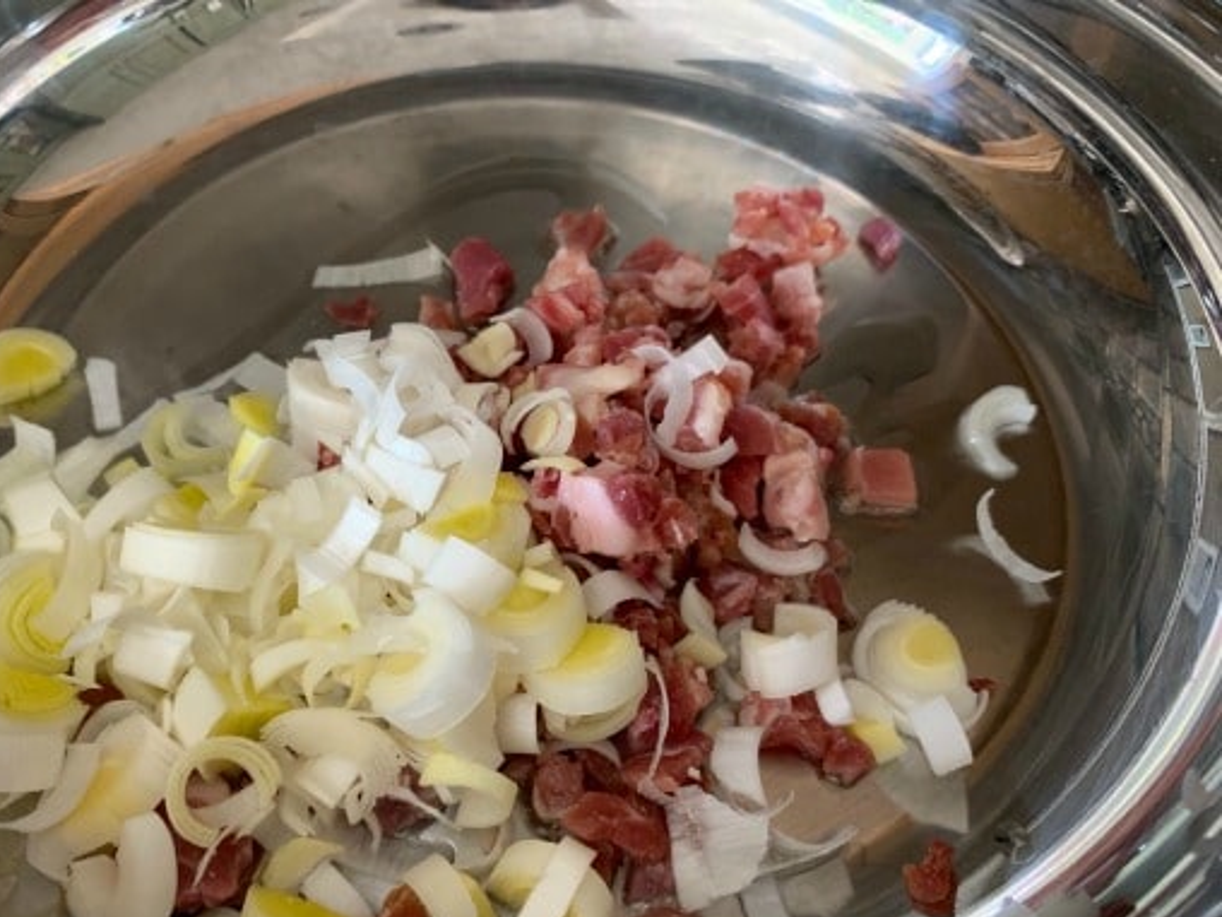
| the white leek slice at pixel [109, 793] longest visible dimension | 2.7 centimeters |
